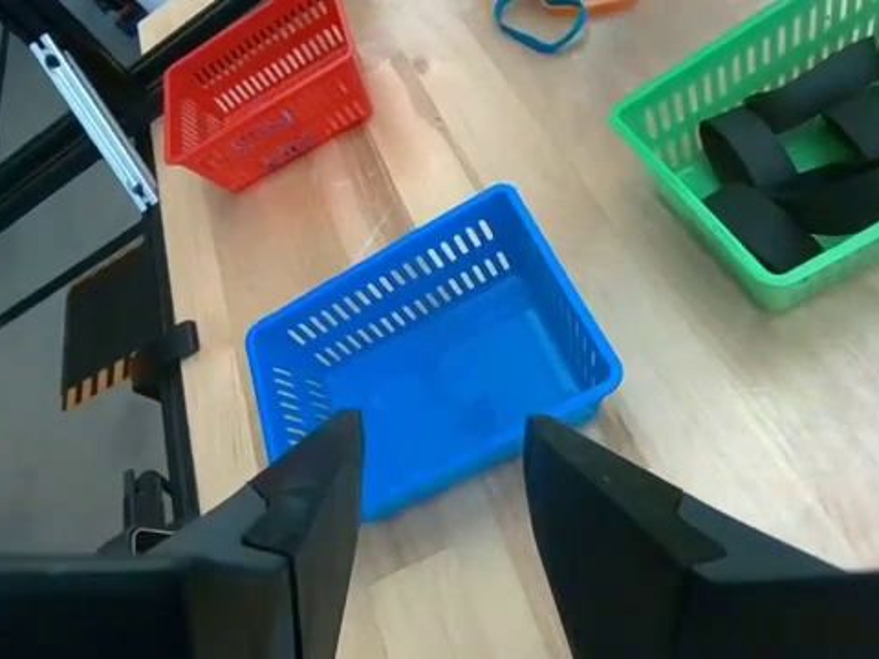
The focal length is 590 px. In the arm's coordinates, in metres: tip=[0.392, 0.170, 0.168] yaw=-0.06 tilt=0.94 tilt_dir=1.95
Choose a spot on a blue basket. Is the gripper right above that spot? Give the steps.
Blue basket: pixel (436, 376)
Going straight down, the gripper lands at: (623, 541)
Error right in the picture: about -0.078 m
Error up in the picture: about 0.086 m
Picture right, in the arm's axes = (cos(yaw), sin(yaw)) = (cos(-0.06), sin(-0.06)) = (0.998, -0.060)
Picture up, in the arm's axes = (-sin(yaw), cos(yaw)) = (0.060, 0.998)
Move = error right * picture right + error up * picture up = -0.078 * (0.998, -0.060) + 0.086 * (0.060, 0.998) = (-0.073, 0.091) m
Target = tip + move = (0.392, 0.170) + (-0.073, 0.091) = (0.319, 0.261) m
Length of the move = sqrt((-0.073)^2 + 0.091^2) = 0.117 m
Lined up (within 0.02 m)? 0.117 >= 0.02, so no
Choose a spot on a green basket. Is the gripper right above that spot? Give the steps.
Green basket: pixel (793, 165)
Going straight down, the gripper lands at: (623, 541)
Error right in the picture: about 0.097 m
Error up in the picture: about 0.146 m
Picture right, in the arm's axes = (cos(yaw), sin(yaw)) = (cos(-0.06), sin(-0.06)) = (0.998, -0.060)
Picture up, in the arm's axes = (-sin(yaw), cos(yaw)) = (0.060, 0.998)
Move = error right * picture right + error up * picture up = 0.097 * (0.998, -0.060) + 0.146 * (0.060, 0.998) = (0.106, 0.140) m
Target = tip + move = (0.392, 0.170) + (0.106, 0.140) = (0.498, 0.310) m
Length of the move = sqrt(0.106^2 + 0.140^2) = 0.176 m
Lined up (within 0.02 m)? 0.176 >= 0.02, so no
